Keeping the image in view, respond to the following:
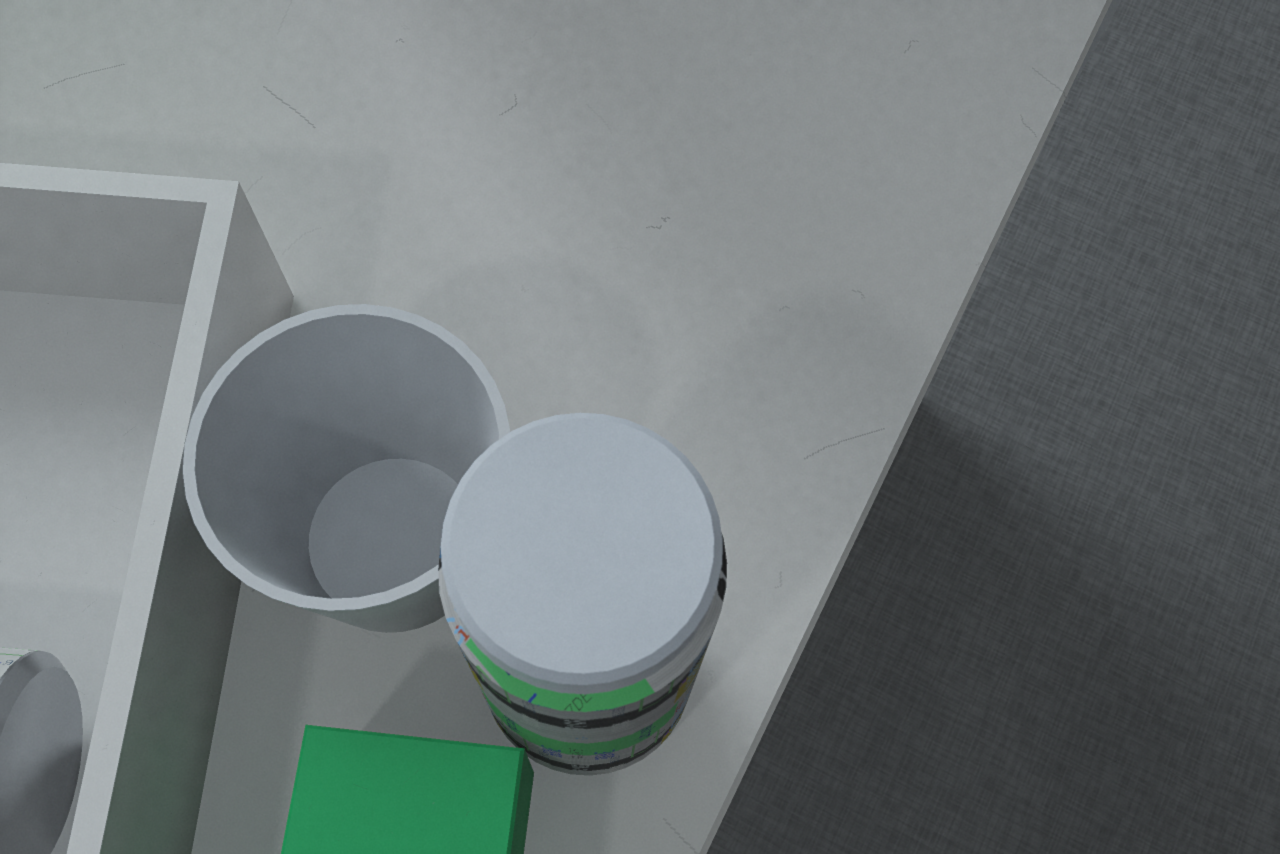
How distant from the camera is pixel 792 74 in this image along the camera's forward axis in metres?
0.498

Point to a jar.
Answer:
(583, 587)

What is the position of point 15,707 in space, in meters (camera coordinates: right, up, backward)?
(-0.164, -0.074, -0.350)

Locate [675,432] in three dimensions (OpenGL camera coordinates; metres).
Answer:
(0.012, -0.002, -0.446)

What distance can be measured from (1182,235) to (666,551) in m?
1.145

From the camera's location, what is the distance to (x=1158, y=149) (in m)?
1.313

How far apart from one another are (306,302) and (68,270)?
0.250 feet

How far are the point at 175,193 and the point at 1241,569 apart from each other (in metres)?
1.034

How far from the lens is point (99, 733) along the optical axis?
33.3 centimetres

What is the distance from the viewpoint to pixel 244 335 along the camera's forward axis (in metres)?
0.407

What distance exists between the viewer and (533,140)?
485 mm

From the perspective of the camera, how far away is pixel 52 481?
0.431 meters

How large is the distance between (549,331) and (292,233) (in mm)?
98

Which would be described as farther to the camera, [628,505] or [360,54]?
[360,54]

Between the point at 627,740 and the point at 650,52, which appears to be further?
the point at 650,52

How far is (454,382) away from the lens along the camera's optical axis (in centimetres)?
37.7

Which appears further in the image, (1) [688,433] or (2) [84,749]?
(1) [688,433]

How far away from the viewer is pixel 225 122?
0.484 m
